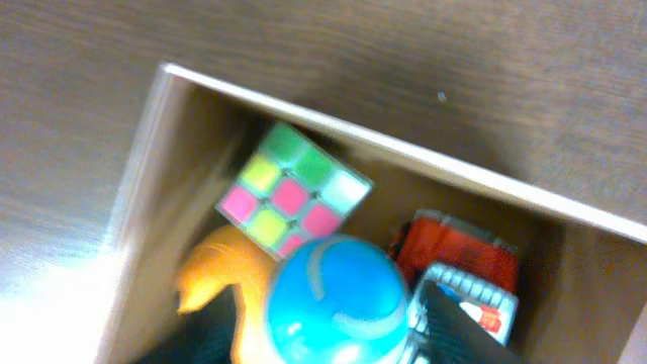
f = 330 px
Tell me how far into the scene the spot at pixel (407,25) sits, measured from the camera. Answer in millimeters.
209
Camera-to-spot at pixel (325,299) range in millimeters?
111
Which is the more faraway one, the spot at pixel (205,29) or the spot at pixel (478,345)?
spot at pixel (205,29)
